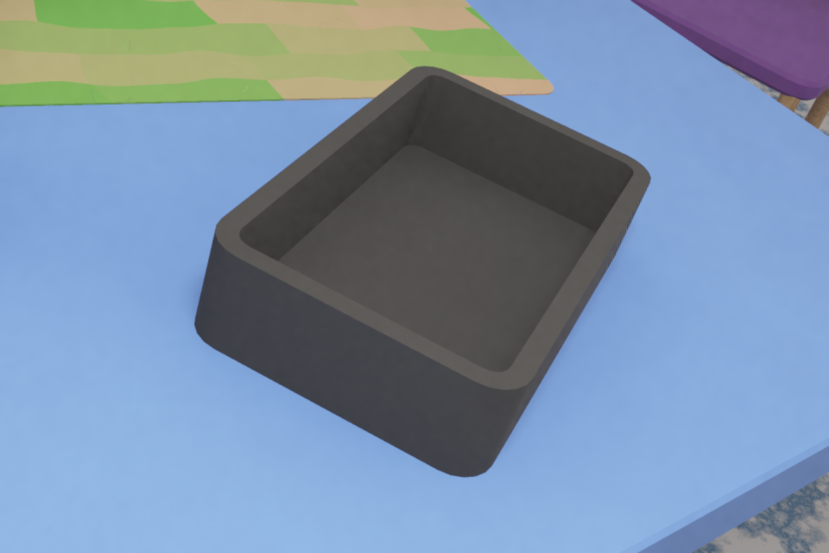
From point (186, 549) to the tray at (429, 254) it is 17.6 cm.
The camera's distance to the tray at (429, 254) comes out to 45.9 cm.
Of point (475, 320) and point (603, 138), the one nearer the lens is point (475, 320).
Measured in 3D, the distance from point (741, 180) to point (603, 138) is 7.4 cm.
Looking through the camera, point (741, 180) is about 59.7 cm away.
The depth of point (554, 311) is 38.9 cm.
